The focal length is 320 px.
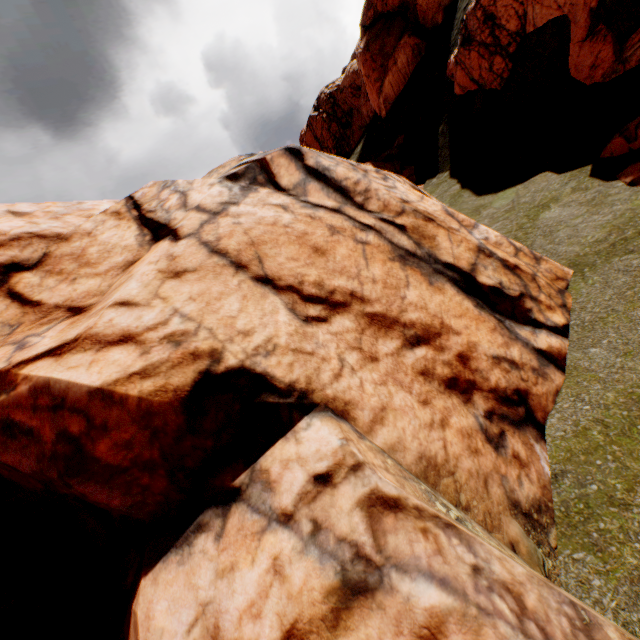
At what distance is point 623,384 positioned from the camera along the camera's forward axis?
5.48 metres

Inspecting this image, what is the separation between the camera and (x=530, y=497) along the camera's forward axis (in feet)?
15.0

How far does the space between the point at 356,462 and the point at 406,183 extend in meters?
8.76

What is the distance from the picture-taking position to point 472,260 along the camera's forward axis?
23.2ft

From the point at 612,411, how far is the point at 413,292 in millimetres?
3721

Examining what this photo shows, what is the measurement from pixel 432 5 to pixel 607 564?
115 ft

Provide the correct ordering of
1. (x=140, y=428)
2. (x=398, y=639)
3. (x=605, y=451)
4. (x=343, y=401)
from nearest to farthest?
(x=398, y=639)
(x=140, y=428)
(x=343, y=401)
(x=605, y=451)

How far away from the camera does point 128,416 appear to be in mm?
3281

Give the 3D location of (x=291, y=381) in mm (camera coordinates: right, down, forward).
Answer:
(-352, 760, 3955)

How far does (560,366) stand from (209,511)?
6.66 meters

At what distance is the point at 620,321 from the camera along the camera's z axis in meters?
6.37

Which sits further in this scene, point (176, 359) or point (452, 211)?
point (452, 211)

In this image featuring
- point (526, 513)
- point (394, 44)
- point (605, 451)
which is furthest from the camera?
point (394, 44)

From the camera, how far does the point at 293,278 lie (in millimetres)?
5172

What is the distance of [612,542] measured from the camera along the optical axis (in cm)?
406

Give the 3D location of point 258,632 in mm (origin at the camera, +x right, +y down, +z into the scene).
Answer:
(-470, 2388, 2445)

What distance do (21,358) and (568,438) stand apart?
7.81 m

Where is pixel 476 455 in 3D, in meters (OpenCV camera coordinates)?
(2.23, 1.93, 4.56)

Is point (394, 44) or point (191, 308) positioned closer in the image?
point (191, 308)

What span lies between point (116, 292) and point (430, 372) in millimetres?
4810

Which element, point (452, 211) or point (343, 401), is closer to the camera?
point (343, 401)

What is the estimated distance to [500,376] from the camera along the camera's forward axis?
18.4 ft

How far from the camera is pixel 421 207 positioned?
7.76 m
